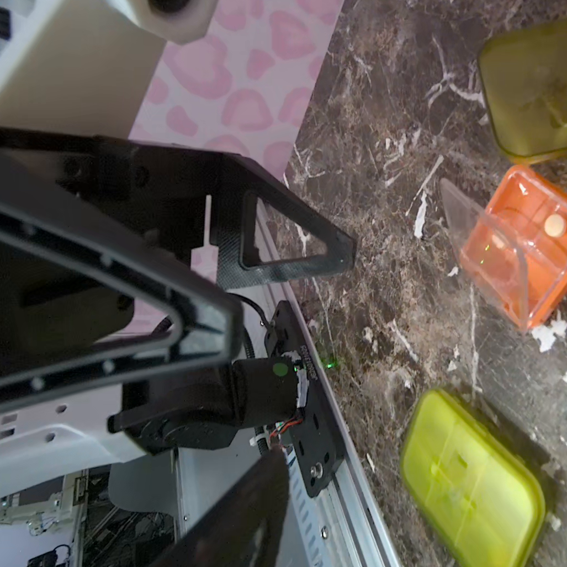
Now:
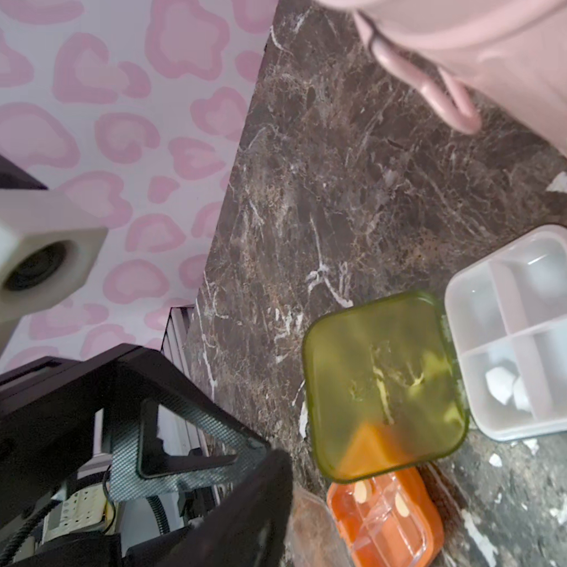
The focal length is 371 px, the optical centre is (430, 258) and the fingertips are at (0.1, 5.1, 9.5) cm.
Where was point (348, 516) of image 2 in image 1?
[488, 262]
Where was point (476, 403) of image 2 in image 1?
out of view
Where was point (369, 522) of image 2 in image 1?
[510, 262]
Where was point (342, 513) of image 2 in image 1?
[483, 260]
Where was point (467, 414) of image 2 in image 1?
out of view
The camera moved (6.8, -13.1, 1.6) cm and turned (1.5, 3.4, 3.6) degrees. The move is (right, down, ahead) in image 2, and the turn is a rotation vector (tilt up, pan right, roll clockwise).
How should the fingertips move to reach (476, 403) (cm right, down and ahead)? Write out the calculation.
Same point in image 1: out of view, so can't triangulate
Depth by eye ~ 15.9 cm
Right of the camera ~ 2.0 cm
Down from the camera ~ 5.8 cm
Offset = (right, down, depth) - fingertips = (2.0, 5.8, 15.9) - (0.1, 5.1, 9.5) = (1.9, 0.7, 6.4) cm
Between the fingers? no
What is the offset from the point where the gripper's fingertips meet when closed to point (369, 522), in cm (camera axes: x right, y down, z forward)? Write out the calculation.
Same point in image 1: (510, 262)
Lens distortion: small
Without the rotation = (510, 262) rotated by (-1.5, -3.4, -3.6) degrees = (488, 267)
Parallax in y = 267 - 522 = -255 px
Pixels from centre = 267 - 258 = 9 px
Depth = (focal length * move down - pixels from centre * move ahead) / parallax = (371 * (-13.1) - 9 * 1.6) / (-255) = (-4860.1 - 14.4) / (-255) = -4874.5 / (-255) = 19.1 cm
Right of the camera ~ -3.1 cm
Down from the camera ~ 12.7 cm
Offset = (right, down, depth) - fingertips = (-3.1, 12.7, 19.1) - (0.1, 5.1, 9.5) = (-3.2, 7.6, 9.6) cm
Between the fingers? no
